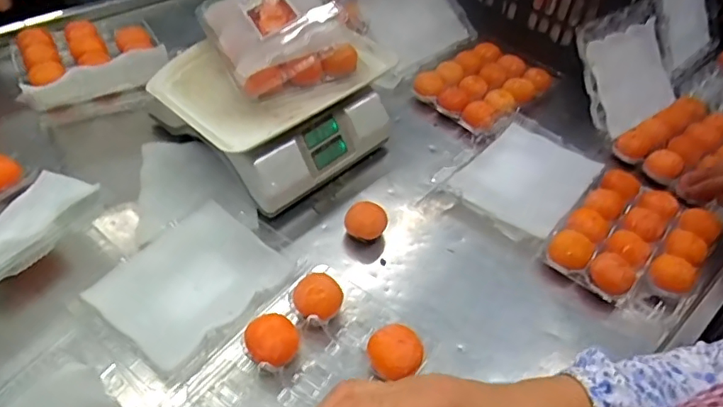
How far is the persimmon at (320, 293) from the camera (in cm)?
60.1
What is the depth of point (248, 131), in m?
0.713
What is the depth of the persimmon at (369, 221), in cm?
68.9
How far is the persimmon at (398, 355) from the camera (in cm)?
55.7
